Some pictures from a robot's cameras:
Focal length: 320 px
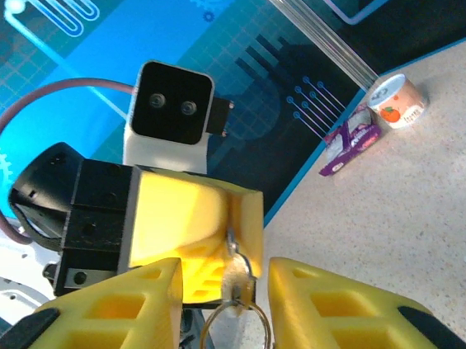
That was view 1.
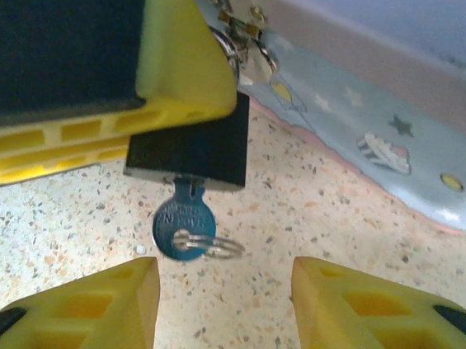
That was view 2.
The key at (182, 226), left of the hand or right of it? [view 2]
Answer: From what I can see, left.
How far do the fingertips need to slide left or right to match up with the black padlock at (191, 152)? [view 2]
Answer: It's 0.9 centimetres to the left.
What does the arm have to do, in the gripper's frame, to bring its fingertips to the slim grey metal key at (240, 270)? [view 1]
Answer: I'd say 0.4 centimetres to the right, 0.1 centimetres up and 0.1 centimetres forward.
